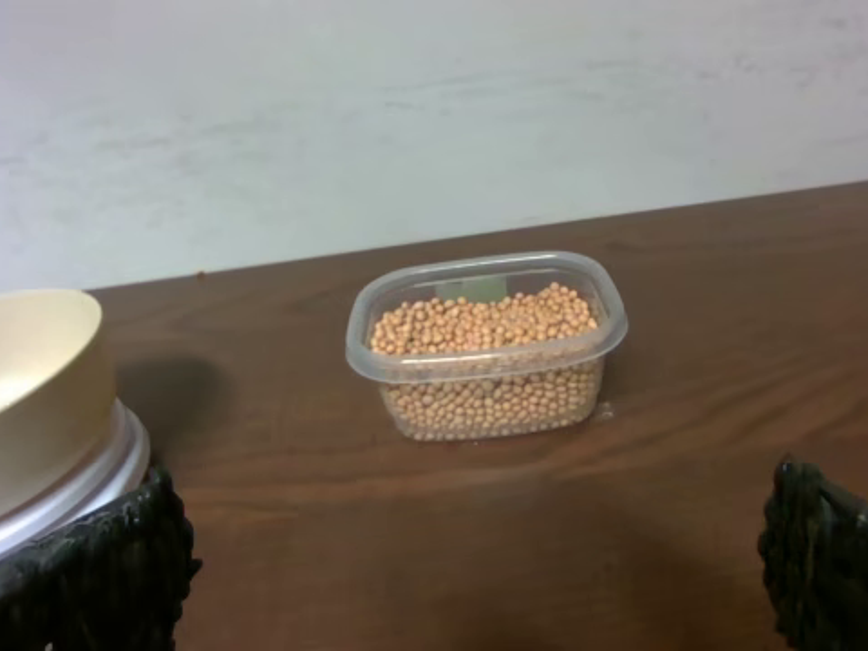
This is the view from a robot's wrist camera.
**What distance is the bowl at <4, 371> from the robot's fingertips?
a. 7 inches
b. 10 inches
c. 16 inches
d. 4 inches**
c

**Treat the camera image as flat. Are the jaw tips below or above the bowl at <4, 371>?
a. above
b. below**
b

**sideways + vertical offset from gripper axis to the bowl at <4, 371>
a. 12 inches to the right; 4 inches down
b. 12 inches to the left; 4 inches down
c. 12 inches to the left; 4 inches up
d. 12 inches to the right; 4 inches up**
b

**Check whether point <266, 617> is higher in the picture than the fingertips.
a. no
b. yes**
a

